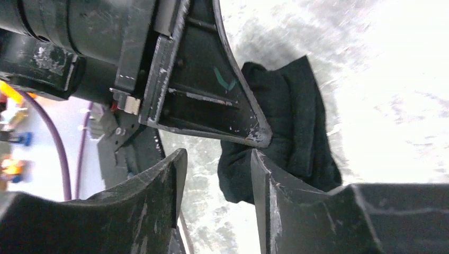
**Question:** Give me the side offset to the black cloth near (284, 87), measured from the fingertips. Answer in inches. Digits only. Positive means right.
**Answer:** 2.0

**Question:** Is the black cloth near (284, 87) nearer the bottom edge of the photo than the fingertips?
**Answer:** no

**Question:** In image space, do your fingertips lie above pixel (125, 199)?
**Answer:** yes

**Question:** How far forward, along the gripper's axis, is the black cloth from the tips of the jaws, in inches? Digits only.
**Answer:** 2.3

